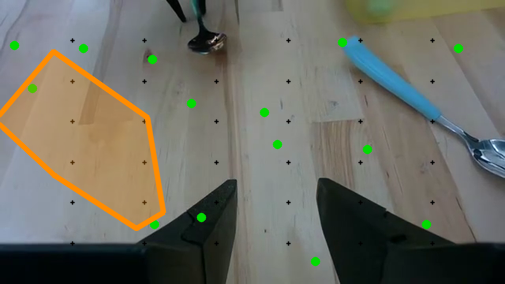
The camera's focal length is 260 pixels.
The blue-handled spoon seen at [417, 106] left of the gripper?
no
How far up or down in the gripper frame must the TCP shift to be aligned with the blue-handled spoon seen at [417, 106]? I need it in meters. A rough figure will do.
up: 0.02 m
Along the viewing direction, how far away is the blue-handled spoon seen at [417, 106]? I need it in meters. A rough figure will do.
0.18 m
